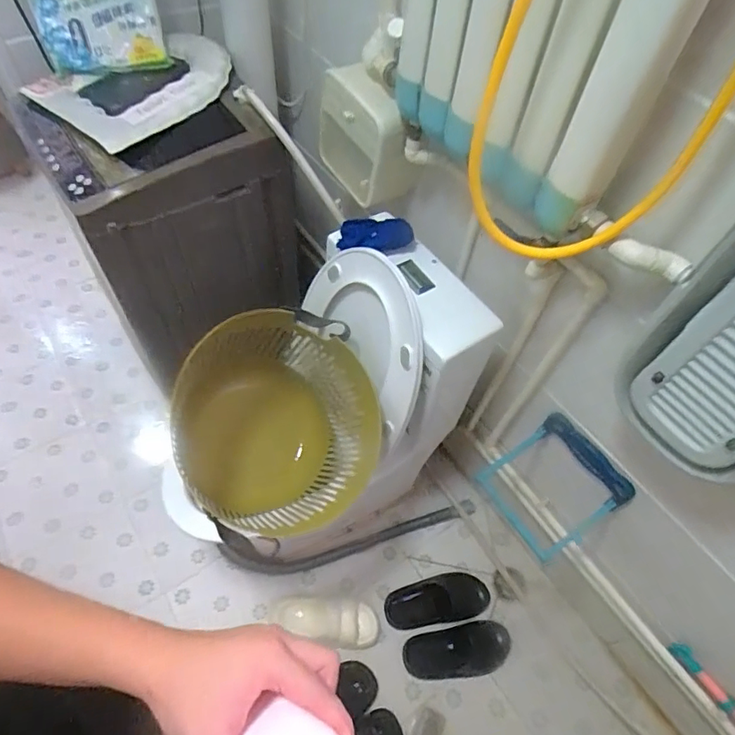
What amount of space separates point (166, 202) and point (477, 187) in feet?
2.160

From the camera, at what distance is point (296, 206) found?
128.6cm

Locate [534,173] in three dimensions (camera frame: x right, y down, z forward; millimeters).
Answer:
(231, -268, 690)

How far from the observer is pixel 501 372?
115.2 centimetres

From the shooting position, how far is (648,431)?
2.394 ft

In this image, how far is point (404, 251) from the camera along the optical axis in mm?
982

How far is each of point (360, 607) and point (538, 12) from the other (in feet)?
4.079

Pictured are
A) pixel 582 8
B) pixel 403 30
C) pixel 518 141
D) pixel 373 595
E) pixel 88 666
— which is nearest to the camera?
pixel 88 666

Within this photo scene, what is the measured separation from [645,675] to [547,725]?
0.258 m

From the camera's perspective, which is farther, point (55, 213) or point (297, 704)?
point (55, 213)

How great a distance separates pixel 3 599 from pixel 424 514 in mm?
1191

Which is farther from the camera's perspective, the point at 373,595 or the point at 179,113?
the point at 373,595

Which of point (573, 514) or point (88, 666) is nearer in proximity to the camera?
point (88, 666)

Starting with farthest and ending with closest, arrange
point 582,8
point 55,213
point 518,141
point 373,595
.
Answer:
point 55,213 > point 373,595 > point 518,141 > point 582,8

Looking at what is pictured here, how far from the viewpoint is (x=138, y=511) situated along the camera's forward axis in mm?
1369

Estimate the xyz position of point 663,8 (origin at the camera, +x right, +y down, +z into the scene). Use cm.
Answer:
(30.5, -36.9, 51.3)

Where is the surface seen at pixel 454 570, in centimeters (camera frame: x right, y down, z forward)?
(24.2, 56.2, 137.8)

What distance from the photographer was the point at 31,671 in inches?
13.10

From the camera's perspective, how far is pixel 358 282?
0.955 m

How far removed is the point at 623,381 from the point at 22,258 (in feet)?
6.225

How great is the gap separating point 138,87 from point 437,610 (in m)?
1.403

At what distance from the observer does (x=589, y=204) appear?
0.691 metres

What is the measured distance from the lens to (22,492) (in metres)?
1.385
